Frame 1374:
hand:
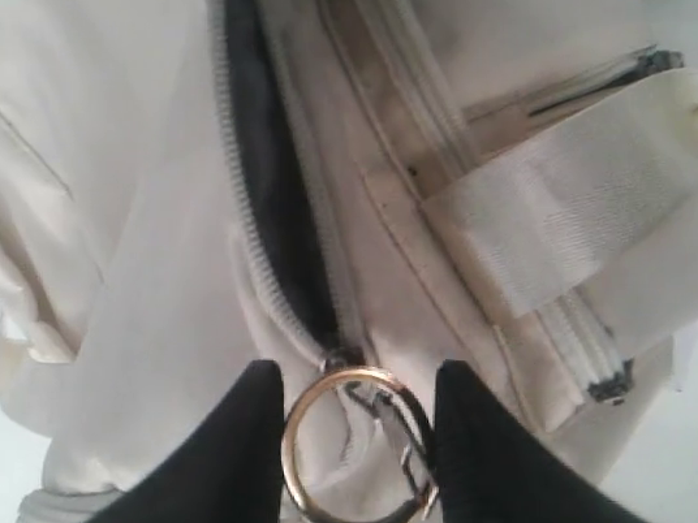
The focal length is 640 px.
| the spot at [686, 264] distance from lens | 19.2 cm |
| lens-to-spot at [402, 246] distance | 16.9 cm |
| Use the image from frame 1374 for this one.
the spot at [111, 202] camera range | 28.9 cm |
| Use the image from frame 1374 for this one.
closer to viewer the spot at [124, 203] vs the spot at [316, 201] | The spot at [316, 201] |
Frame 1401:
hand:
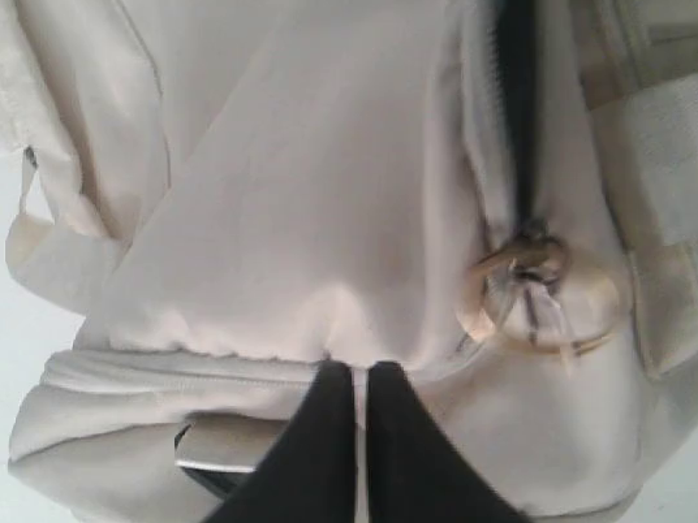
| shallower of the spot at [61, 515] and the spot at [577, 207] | The spot at [577, 207] |
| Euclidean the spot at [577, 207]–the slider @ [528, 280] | 2.1 cm |
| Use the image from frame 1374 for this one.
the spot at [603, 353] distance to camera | 16.3 cm |
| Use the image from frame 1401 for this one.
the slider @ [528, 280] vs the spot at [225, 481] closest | The slider @ [528, 280] |
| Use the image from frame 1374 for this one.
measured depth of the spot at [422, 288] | 16.8 cm |
